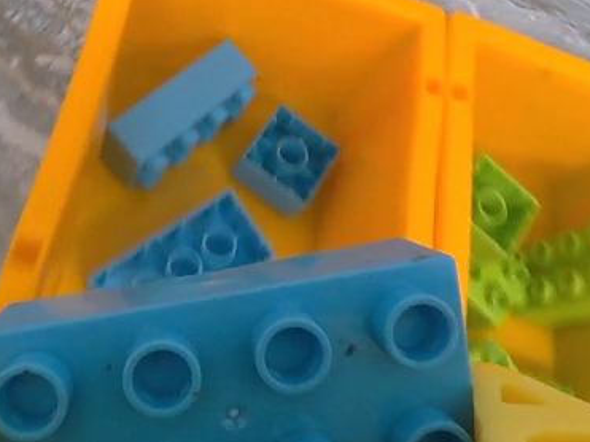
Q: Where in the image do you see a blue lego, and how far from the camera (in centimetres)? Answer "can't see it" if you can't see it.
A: column 221, row 412, 7.3 centimeters
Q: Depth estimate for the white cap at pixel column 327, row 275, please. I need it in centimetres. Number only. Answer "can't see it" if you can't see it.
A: can't see it
